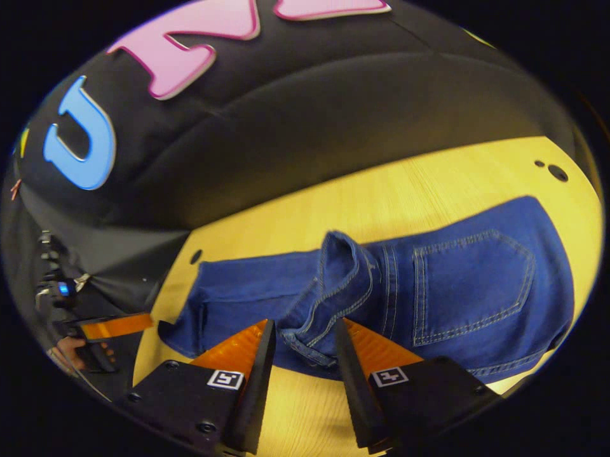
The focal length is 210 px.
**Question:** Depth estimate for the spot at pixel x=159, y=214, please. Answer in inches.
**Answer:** 18.1in

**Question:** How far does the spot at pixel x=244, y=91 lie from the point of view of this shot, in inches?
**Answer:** 8.1in

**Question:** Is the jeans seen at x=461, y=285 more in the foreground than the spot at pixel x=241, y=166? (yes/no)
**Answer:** Yes

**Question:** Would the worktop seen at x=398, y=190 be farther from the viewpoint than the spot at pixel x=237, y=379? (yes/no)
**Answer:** Yes

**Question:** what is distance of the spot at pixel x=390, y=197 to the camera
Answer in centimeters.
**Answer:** 29.1cm

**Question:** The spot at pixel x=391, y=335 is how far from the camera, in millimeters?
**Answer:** 150mm

